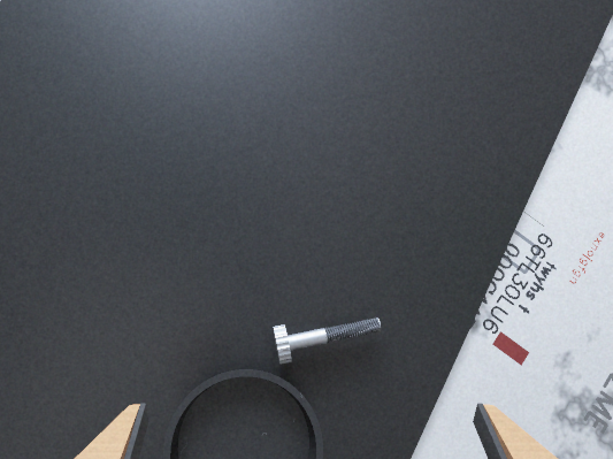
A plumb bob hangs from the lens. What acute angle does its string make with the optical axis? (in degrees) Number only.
9
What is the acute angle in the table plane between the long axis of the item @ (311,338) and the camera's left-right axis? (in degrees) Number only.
11
